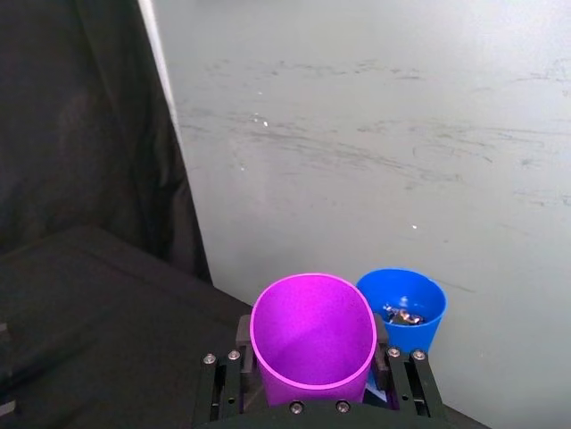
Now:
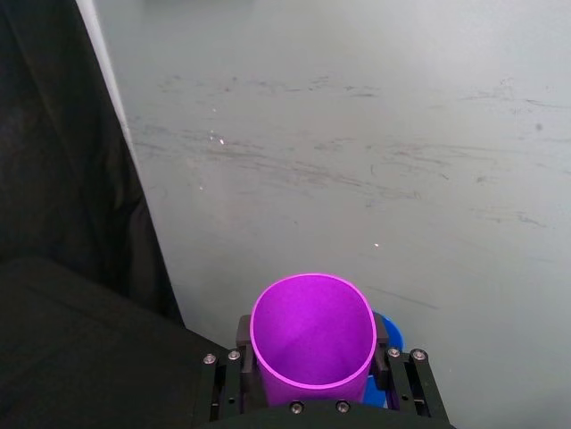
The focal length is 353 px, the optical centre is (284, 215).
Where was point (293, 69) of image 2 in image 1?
[341, 52]
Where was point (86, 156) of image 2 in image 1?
[137, 136]
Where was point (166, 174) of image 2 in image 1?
[209, 155]
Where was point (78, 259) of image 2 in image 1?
[127, 232]
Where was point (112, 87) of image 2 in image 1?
[163, 71]
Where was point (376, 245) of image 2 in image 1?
[414, 227]
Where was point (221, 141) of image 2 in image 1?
[265, 123]
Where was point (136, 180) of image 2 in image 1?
[181, 160]
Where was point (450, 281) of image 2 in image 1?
[487, 265]
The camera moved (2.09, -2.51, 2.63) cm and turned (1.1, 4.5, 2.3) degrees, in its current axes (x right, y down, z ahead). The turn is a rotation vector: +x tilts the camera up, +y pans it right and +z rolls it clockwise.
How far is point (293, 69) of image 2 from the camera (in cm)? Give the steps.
In image 1: (341, 52)
Lens distortion: small
Without the rotation = (341, 52) rotated by (-1.1, -4.5, -2.3) degrees = (306, 60)
Disparity in x = 306 - 293 = 13 px
Pixels from centre = 306 - 284 = 22 px
Depth = (focal length · move right - pixels from centre · move ahead) / disparity = (353 · 2.09 - 22 · 2.63) / 13 = (737.77 - 57.86) / 13 = 679.91 / 13 = 52.3 cm
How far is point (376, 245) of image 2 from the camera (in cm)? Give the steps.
In image 1: (414, 227)
Lens distortion: small
Without the rotation = (414, 227) rotated by (-1.1, -4.5, -2.3) degrees = (384, 229)
Disparity in y = 229 - 245 = -16 px
Pixels from centre = 229 - 215 = 14 px
Depth = (focal length · move down - pixels from centre · move ahead) / disparity = (353 · (-2.51) - 14 · 2.63) / (-16) = (-886.03 - 36.82) / (-16) = -922.85 / (-16) = 57.7 cm
